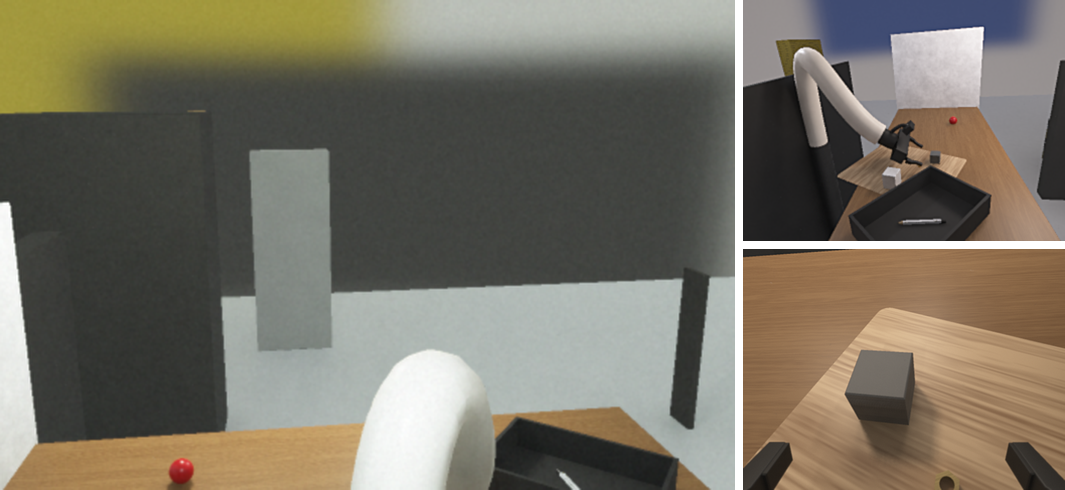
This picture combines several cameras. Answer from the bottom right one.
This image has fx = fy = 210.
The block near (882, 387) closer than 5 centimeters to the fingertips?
yep

